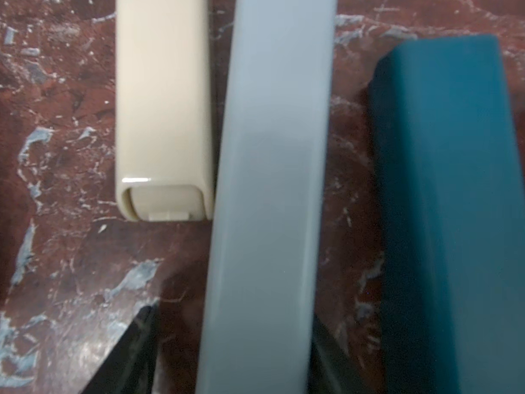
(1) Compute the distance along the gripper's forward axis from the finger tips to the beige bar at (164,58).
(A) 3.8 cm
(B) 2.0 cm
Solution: (B)
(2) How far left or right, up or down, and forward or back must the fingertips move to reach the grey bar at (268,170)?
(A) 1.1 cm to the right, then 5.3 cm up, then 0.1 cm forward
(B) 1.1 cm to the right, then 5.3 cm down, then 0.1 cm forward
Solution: (A)
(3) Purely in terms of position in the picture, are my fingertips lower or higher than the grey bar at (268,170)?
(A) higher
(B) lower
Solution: (B)
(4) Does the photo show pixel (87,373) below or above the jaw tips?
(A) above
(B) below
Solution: (B)
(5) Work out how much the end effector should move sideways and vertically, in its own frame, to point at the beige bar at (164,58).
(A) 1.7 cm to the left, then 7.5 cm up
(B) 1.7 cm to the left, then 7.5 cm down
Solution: (A)
